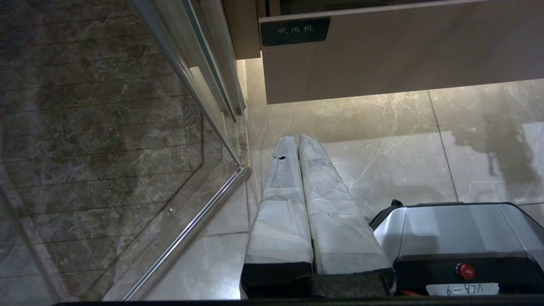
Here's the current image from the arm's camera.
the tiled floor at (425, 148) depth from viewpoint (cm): 77.5
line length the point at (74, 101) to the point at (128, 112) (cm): 16.6
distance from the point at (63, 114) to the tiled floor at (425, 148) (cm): 102.4
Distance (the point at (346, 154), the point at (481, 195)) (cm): 37.2
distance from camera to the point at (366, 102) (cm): 81.5
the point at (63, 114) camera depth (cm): 78.9
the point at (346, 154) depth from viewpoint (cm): 77.4
